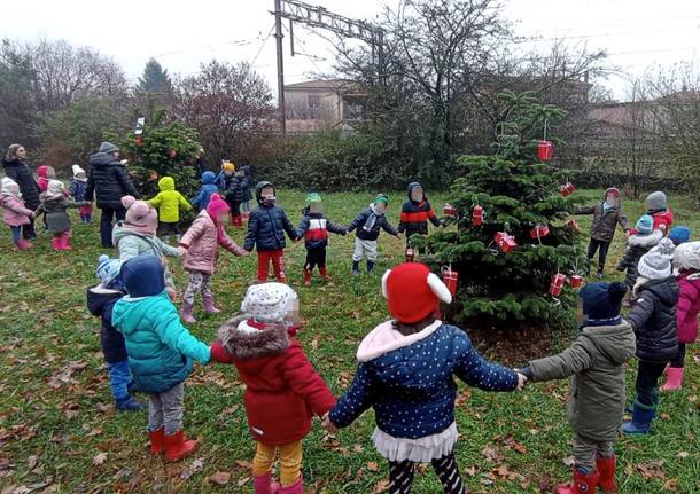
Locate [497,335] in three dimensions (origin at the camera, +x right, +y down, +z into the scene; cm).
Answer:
(178, 107, 584)

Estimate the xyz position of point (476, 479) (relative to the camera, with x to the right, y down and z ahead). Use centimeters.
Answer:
(101, 185, 385)

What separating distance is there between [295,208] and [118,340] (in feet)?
41.1

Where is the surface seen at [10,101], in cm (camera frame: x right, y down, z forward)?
(-2136, -918, 3045)

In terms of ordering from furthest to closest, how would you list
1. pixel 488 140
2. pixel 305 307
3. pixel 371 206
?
pixel 488 140 > pixel 371 206 > pixel 305 307

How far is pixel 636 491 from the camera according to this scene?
3695 mm

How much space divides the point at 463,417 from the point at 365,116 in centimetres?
1899

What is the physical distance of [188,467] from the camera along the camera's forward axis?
398 cm

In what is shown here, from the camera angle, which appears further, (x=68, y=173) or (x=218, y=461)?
(x=68, y=173)

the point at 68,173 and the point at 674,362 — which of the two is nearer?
the point at 674,362

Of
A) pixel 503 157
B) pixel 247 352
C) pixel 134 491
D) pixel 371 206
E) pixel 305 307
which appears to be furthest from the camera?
pixel 371 206

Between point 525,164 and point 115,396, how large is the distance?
5006 mm

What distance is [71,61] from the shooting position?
3591 centimetres

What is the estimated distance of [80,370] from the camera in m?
5.51

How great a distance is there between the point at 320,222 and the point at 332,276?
1.21 metres

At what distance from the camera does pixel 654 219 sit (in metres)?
7.37

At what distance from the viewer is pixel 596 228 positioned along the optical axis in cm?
880

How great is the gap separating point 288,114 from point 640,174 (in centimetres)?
2833

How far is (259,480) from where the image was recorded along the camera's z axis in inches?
133

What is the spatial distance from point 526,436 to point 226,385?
9.96ft

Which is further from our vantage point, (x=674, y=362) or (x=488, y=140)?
(x=488, y=140)

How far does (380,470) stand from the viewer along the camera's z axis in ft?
12.9

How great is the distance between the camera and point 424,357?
2.61 metres
